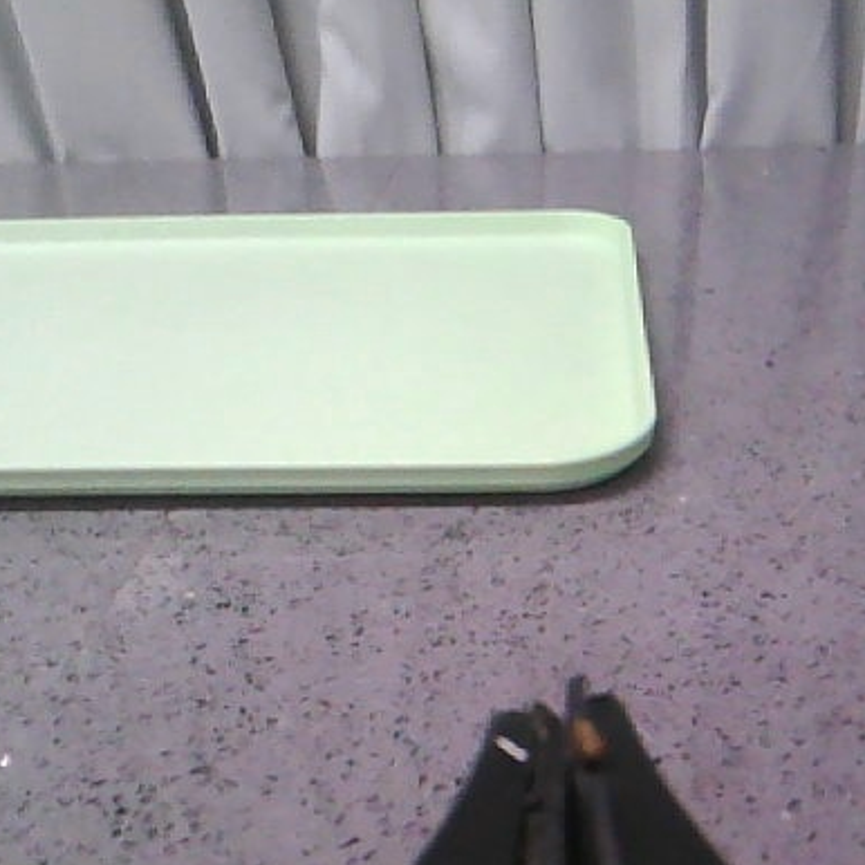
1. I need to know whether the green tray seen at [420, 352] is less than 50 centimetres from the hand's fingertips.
yep
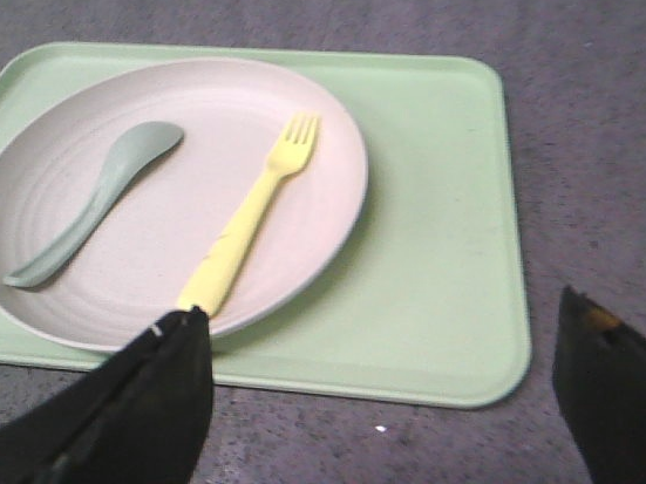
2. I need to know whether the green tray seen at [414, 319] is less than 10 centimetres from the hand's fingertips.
nope
